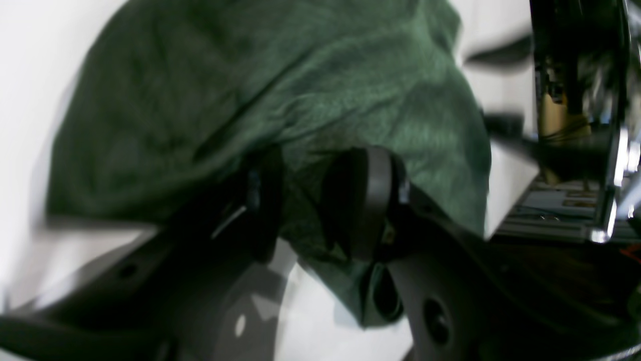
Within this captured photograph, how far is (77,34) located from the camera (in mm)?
70

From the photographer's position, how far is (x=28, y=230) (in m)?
0.07

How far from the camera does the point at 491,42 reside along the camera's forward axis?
1.007 feet

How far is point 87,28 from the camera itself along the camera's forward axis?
0.07 metres

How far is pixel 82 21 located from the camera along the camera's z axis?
71mm

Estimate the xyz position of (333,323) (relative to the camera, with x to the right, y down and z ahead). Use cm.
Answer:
(0.4, 7.1, 13.8)

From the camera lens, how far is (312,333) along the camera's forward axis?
13.0 centimetres

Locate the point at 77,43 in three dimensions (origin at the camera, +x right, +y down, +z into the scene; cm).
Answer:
(-6.5, -3.7, 7.0)

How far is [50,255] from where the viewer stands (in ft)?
0.22

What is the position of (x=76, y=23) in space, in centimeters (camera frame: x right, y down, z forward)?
(-6.5, -4.2, 7.0)

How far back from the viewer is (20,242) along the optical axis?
0.210 ft

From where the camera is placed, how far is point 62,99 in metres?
0.07
